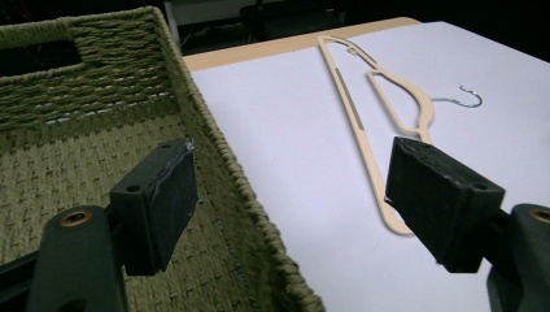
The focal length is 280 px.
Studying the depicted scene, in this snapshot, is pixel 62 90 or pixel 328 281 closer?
pixel 328 281

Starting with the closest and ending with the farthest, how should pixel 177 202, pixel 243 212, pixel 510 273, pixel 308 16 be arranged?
1. pixel 510 273
2. pixel 177 202
3. pixel 243 212
4. pixel 308 16

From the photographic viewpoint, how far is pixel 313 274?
0.713ft

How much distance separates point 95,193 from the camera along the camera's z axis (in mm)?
268

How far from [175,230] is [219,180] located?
9.6cm

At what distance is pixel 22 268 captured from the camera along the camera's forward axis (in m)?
0.06

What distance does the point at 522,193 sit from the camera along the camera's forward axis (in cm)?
28.6

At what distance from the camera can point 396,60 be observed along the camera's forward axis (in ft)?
1.62

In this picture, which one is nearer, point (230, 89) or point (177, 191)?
point (177, 191)

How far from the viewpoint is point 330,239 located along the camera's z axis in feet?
0.78

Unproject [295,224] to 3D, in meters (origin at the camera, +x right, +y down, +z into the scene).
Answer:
(0.019, 0.061, 0.248)

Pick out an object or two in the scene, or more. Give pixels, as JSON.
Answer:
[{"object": "hanger", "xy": [366, 143]}]

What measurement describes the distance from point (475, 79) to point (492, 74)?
4.8 centimetres

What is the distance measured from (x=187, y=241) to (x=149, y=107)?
0.21 m

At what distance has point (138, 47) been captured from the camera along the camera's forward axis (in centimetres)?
32.9

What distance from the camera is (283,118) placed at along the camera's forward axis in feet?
1.16

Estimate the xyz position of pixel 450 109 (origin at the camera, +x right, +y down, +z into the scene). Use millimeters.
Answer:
(247, -64, 390)

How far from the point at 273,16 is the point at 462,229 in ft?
4.33
